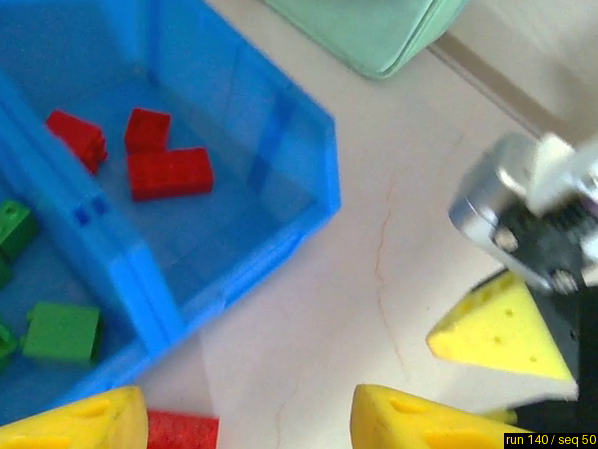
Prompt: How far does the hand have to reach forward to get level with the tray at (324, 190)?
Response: Still 21cm.

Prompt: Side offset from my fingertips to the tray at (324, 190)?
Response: About 5cm right, I think.

